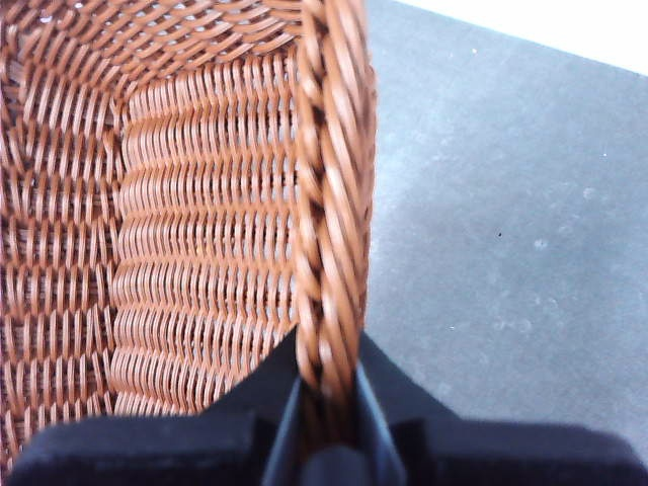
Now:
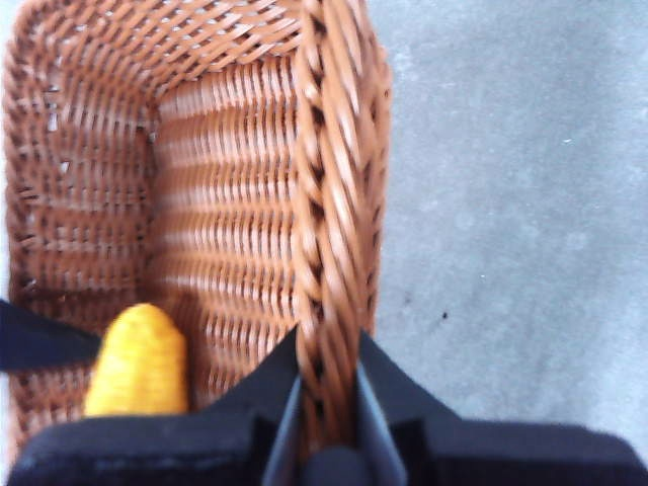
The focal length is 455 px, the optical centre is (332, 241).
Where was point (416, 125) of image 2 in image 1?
[369, 287]
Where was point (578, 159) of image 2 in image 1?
[455, 340]
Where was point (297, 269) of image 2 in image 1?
moved
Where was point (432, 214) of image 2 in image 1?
hidden
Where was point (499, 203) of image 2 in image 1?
[405, 352]
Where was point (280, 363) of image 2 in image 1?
on the gripper
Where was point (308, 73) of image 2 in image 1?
moved
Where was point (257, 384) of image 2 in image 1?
on the gripper
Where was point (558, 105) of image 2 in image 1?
[452, 305]
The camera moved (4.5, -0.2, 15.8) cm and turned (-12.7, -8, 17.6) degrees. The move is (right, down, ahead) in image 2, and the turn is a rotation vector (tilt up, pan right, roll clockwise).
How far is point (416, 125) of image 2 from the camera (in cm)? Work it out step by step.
Match in image 1: (369, 287)
Lens distortion: small
Without the rotation = (369, 287) rotated by (12.7, 8, -17.6) degrees = (431, 163)
Parallax in y = 163 - 125 = 38 px
Pixels from centre = 163 - 241 = -78 px
Depth = (focal length * move down - pixels from centre * move ahead) / parallax = (455 * (-0.2) - (-78) * 15.8) / 38 = (-91 - (-1232.4)) / 38 = 1141.4 / 38 = 30.0 cm
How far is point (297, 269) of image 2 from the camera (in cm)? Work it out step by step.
Match in image 1: it moved, so can't triangulate
Estimated depth ≈ 9.7 cm
